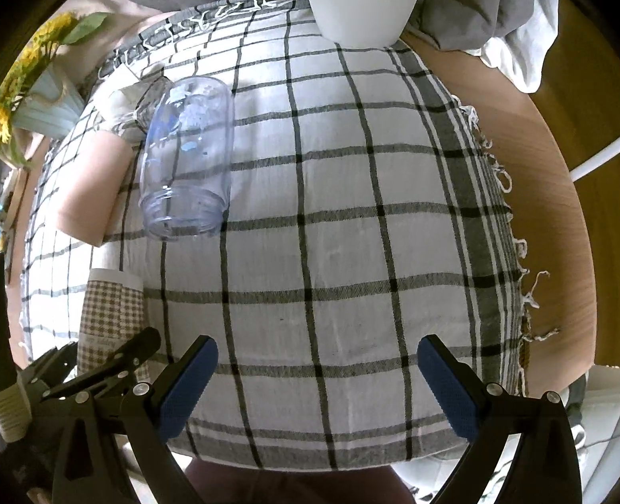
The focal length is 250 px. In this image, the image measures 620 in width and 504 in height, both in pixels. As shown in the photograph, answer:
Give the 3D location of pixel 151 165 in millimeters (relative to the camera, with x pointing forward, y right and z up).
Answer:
(126, -101, 57)

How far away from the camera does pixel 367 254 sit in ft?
0.54

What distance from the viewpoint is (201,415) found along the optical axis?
149 mm

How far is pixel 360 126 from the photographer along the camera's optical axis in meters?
0.19

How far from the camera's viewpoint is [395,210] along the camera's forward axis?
0.17 meters

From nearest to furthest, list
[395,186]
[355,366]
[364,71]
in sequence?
[355,366] < [395,186] < [364,71]

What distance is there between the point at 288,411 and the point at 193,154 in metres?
0.18

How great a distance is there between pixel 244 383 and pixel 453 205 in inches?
8.13

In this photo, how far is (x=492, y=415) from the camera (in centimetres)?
4.5

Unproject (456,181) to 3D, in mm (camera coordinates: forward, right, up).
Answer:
(171, 120, 60)

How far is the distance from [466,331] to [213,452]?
0.22 metres

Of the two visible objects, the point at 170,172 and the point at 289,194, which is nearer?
the point at 170,172

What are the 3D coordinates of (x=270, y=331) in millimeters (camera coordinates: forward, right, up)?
(159, -27, -54)

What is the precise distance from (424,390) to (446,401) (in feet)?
0.29

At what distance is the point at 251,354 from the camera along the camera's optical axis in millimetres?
157

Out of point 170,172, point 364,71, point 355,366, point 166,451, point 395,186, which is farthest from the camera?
point 364,71

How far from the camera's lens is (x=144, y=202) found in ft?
0.42

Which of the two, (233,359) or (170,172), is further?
(233,359)

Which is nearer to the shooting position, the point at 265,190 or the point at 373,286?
the point at 373,286

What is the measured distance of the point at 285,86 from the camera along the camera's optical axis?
206 mm

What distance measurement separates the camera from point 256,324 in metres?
0.16

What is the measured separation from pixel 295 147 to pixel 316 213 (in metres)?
0.06

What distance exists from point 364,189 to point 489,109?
0.21 metres
